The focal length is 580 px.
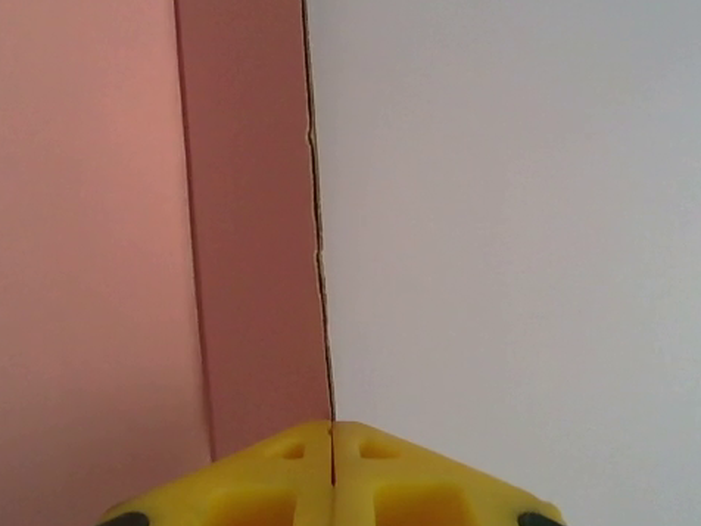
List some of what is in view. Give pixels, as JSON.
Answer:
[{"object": "paper box", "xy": [16, 242]}]

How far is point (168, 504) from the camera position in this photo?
67 millimetres

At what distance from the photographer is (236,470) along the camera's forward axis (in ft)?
0.25

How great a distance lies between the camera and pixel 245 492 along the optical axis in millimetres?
72

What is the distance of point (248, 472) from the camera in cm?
7.4

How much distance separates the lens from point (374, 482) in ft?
0.24
